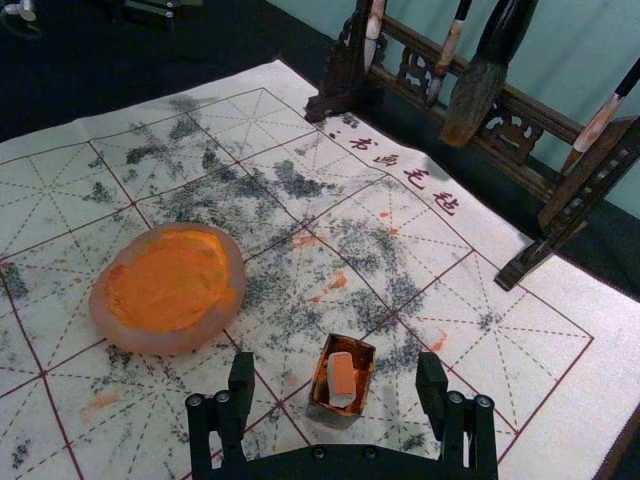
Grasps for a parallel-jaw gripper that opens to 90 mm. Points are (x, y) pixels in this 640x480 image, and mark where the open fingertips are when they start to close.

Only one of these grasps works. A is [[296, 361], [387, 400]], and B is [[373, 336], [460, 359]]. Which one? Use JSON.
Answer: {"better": "A", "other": "misses"}

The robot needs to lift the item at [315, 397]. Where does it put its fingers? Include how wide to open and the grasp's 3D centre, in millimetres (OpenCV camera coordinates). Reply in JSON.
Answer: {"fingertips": [[296, 365], [386, 396]], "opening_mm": 51, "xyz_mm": [13, 76, 211]}

